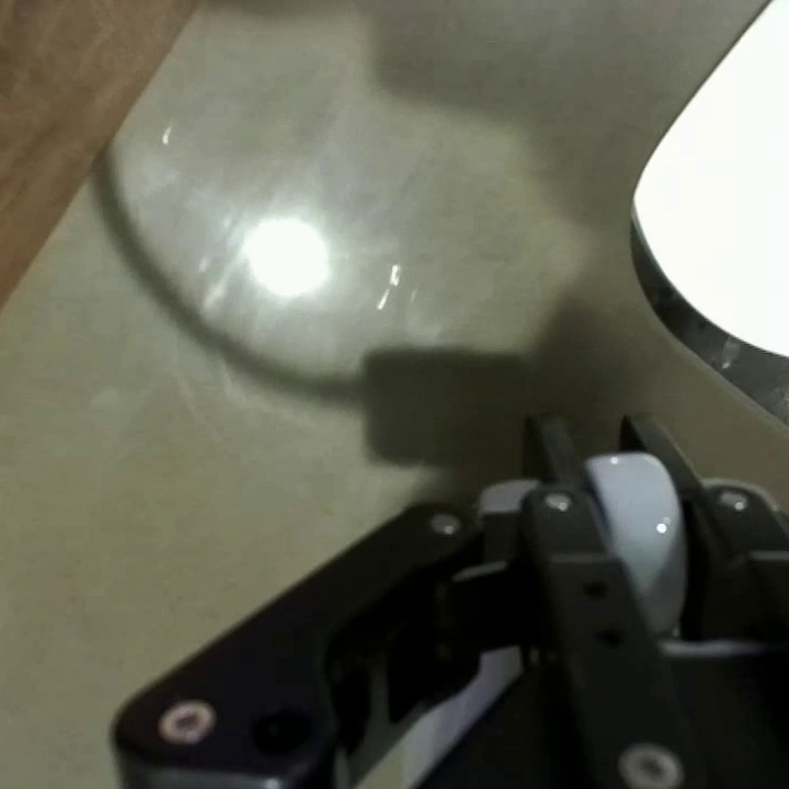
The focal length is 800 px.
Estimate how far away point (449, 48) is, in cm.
16.9
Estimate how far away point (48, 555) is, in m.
0.20
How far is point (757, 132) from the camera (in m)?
0.30
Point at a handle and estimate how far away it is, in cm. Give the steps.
Position in the image: (643, 519)
Opposite edges: (621, 453), (679, 623)
Apparent span = sqrt((679 - 621)**2 + (623 - 453)**2) = 180 px
Real span ~ 3.0 cm
Distance from the camera = focal length * real span / apparent span = 800 * 3.0 / 180 = 13.3 cm
